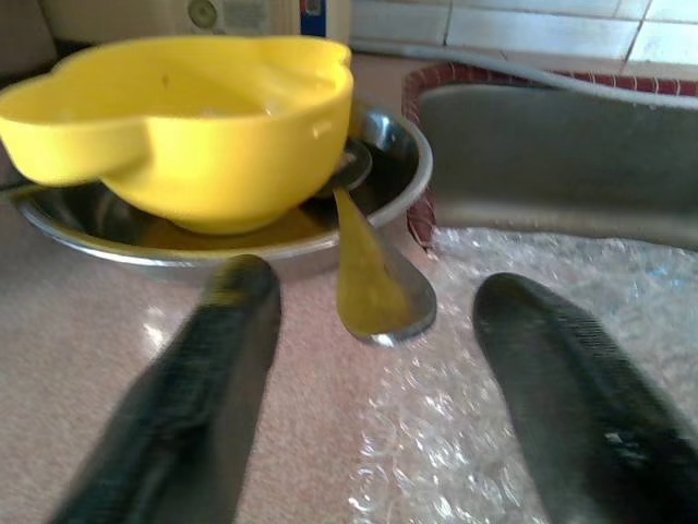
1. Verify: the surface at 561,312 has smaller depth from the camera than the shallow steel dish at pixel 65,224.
Yep.
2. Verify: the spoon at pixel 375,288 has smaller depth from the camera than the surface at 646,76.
Yep.
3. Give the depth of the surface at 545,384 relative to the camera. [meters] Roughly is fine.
Approx. 0.07 meters.
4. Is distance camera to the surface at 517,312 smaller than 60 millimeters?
Nope.
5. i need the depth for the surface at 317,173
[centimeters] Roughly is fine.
Approx. 16 centimeters.
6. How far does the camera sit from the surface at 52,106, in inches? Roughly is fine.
Approx. 6 inches.
